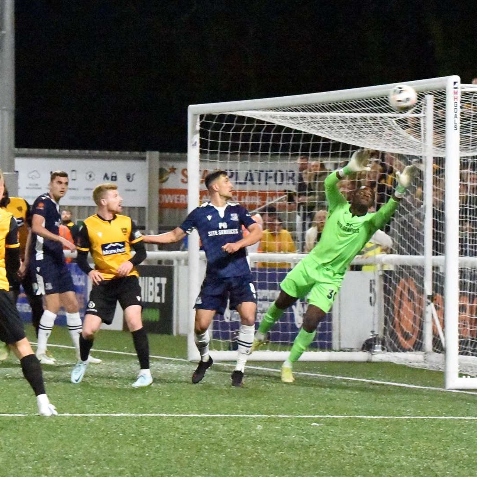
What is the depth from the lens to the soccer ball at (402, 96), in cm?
1978.1
